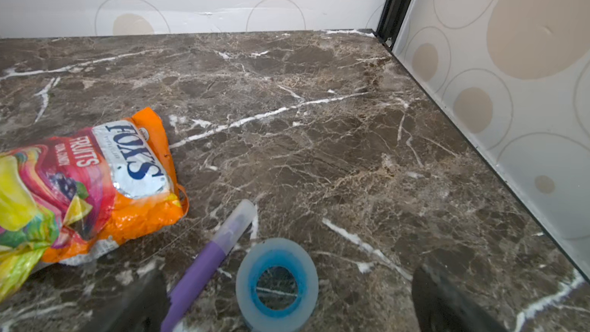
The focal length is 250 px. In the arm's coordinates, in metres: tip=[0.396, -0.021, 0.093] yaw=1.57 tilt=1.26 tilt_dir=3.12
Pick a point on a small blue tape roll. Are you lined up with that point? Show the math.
Small blue tape roll: at (277, 321)
Going straight down, the gripper lands at: (283, 323)
Gap right in the image ≈ -0.003 m
Gap up in the image ≈ 0.001 m
Image right, in the arm's axes = (cos(yaw), sin(yaw)) = (cos(1.57), sin(1.57)) = (0.001, 1.000)
Image up, in the arm's axes = (-sin(yaw), cos(yaw)) = (-1.000, 0.001)
Move = gap right * image right + gap up * image up = -0.003 * (0.001, 1.000) + 0.001 * (-1.000, 0.001) = (-0.001, -0.003) m
New position = tip + move = (0.396, -0.021) + (-0.001, -0.003) = (0.395, -0.024) m
Distance to move = sqrt((-0.001)^2 + (-0.003)^2) = 0.003 m
Lined up (within 0.02 m)? 0.003 < 0.02, so yes
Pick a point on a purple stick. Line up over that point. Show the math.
Purple stick: at (202, 264)
Going straight down, the gripper lands at: (283, 323)
Gap right in the image ≈ -0.051 m
Gap up in the image ≈ 0.029 m
Image right, in the arm's axes = (cos(yaw), sin(yaw)) = (cos(1.57), sin(1.57)) = (0.001, 1.000)
Image up, in the arm's axes = (-sin(yaw), cos(yaw)) = (-1.000, 0.001)
Move = gap right * image right + gap up * image up = -0.051 * (0.001, 1.000) + 0.029 * (-1.000, 0.001) = (-0.029, -0.051) m
New position = tip + move = (0.396, -0.021) + (-0.029, -0.051) = (0.367, -0.072) m
Distance to move = sqrt((-0.029)^2 + (-0.051)^2) = 0.059 m
Lined up before the move (within 0.02 m)? 0.059 >= 0.02, so no
